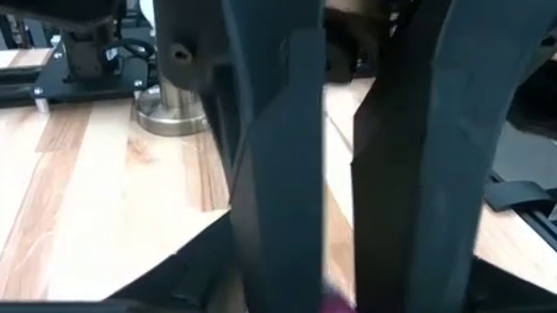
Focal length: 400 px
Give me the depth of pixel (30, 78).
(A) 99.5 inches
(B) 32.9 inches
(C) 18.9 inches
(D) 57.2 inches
(C) 18.9 inches
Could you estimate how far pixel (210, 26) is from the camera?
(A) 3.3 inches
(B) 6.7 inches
(A) 3.3 inches
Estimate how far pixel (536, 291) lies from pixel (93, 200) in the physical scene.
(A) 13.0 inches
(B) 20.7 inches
(A) 13.0 inches
